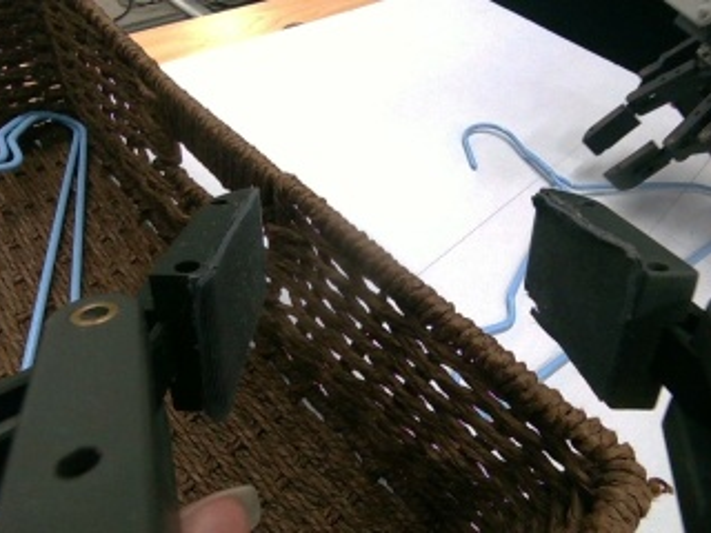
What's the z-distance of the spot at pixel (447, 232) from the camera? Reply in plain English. Depth: 13.3 inches.
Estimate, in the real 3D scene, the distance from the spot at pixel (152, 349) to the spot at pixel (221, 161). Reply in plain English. Estimated: 5.6 inches.
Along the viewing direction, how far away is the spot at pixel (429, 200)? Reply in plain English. 14.0 inches.
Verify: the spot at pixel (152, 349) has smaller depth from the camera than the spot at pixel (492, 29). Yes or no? yes
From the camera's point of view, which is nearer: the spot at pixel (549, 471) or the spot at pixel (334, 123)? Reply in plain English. It looks like the spot at pixel (549, 471) is nearer.
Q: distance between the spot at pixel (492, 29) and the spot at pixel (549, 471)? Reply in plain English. roughly 21.8 inches
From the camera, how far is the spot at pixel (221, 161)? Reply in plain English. Close to 8.0 inches.
